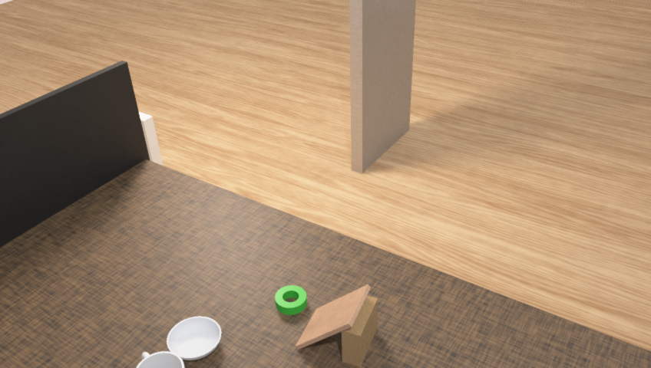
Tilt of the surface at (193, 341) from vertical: 90 deg
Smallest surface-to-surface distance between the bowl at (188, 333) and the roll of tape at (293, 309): 118 mm
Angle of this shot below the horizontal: 34 deg
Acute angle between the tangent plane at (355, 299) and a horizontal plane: 43 deg
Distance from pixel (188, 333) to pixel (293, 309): 200 mm
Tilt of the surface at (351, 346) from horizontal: 90 deg
